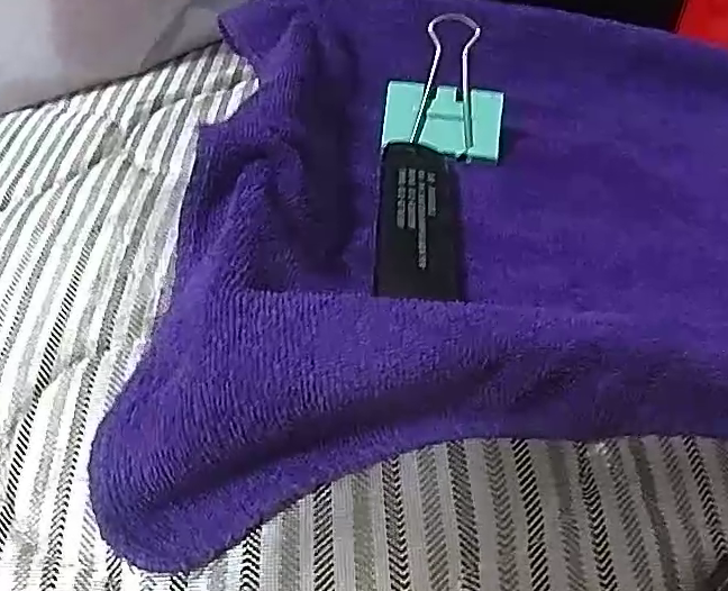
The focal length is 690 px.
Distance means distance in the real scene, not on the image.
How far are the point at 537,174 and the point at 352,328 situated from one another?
0.434 ft

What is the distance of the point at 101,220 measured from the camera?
228 millimetres

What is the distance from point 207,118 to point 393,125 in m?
0.085

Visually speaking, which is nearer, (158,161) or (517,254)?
(517,254)

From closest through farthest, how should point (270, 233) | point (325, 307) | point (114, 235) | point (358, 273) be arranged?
point (325, 307)
point (270, 233)
point (358, 273)
point (114, 235)

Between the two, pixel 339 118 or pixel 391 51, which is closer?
pixel 339 118

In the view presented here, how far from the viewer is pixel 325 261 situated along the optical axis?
7.23 inches

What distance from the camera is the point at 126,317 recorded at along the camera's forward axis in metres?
0.193

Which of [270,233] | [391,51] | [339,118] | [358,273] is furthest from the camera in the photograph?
[391,51]

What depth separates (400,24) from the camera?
0.285 m

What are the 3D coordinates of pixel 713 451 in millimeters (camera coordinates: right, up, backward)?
(92, -37, -161)

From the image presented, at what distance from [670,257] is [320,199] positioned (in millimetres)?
113

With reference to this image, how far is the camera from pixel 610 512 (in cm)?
14.8

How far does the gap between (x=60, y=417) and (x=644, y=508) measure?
150mm

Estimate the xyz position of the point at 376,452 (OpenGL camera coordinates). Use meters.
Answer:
(0.003, -0.036, -0.155)

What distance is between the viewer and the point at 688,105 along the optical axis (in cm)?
29.4

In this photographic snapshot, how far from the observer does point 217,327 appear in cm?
13.8

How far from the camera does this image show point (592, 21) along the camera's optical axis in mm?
289

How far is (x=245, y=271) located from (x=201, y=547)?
2.35 inches

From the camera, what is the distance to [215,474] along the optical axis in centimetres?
13.9

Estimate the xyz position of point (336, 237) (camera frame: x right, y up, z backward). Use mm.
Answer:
(-8, 17, -199)

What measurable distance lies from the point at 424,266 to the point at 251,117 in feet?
0.222
